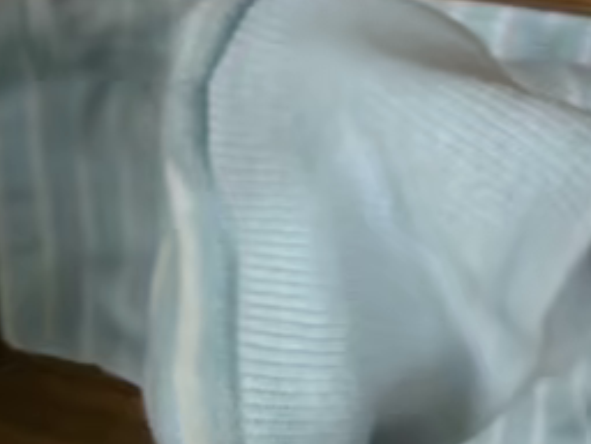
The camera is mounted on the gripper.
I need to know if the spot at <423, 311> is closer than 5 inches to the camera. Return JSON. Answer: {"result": true}
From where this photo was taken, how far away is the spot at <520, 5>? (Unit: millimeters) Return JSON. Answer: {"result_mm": 162}
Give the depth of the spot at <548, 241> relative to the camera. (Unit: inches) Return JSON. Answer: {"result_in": 3.4}
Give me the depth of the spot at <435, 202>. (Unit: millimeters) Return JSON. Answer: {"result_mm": 85}
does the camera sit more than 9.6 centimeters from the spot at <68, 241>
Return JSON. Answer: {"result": true}
